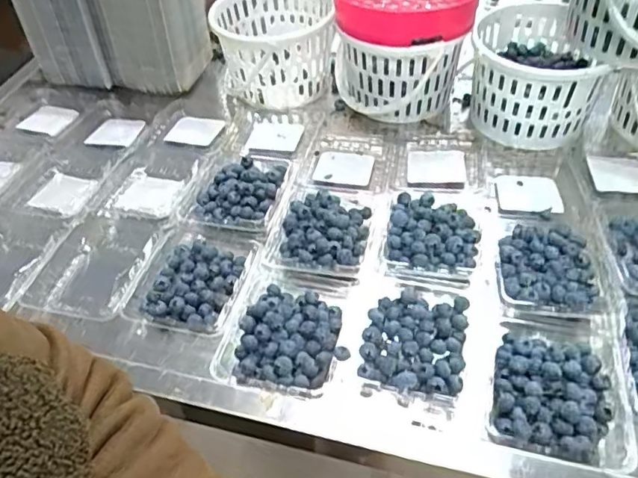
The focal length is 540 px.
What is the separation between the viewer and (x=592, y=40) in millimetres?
621

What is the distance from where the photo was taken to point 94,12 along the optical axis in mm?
733

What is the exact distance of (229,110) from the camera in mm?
776

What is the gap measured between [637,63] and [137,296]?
60.7 centimetres

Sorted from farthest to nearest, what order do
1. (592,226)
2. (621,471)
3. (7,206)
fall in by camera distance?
(7,206)
(592,226)
(621,471)

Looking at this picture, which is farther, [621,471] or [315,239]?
[315,239]

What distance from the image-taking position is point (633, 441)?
0.42 m

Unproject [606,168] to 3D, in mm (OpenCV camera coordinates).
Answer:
(351, -86, 662)

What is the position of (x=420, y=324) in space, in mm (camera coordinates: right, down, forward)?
(94, 80, 506)

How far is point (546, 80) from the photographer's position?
0.62 m

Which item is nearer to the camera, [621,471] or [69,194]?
[621,471]

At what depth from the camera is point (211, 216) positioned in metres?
0.61

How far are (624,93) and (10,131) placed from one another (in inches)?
32.43

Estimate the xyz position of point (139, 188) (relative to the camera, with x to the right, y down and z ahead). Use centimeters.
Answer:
(-22.0, -6.2, 66.5)

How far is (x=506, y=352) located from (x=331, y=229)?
209 mm

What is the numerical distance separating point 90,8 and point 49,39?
0.09 m

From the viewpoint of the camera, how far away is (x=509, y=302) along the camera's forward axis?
0.50 m

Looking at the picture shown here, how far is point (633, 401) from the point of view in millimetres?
446

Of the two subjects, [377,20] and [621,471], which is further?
[377,20]

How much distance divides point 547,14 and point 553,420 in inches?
23.29

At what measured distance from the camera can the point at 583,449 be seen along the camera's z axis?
411 mm

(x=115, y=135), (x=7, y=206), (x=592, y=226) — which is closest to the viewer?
(x=592, y=226)

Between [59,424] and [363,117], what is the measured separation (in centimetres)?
61.0
